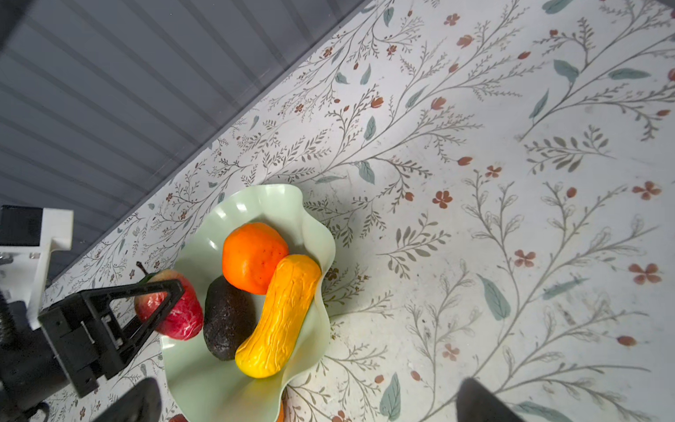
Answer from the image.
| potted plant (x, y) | not found |
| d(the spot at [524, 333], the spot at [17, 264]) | 389mm |
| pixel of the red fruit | [180, 316] |
